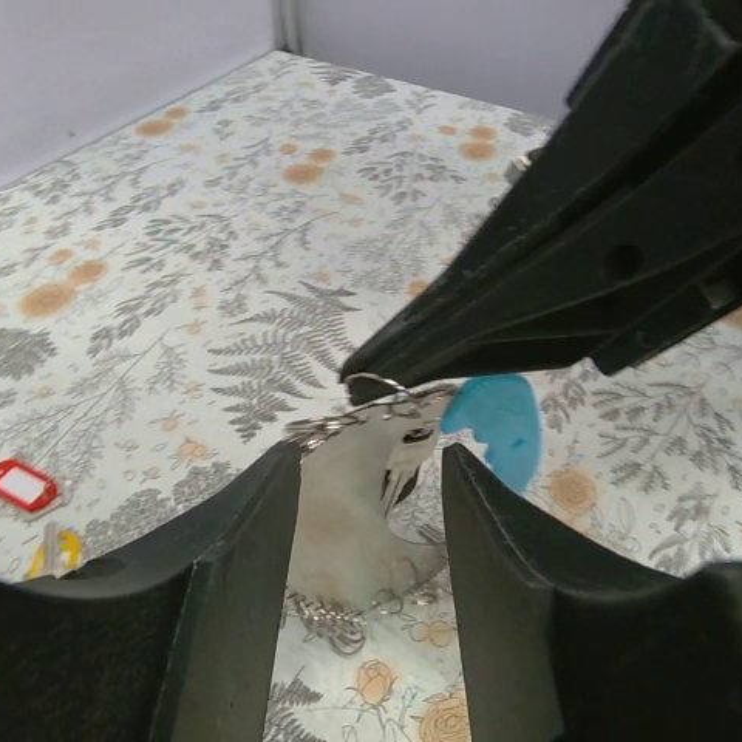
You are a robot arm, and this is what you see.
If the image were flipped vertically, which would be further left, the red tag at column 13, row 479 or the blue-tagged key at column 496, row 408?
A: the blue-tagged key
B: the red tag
B
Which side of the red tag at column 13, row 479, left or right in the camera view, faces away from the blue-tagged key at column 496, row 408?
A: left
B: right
A
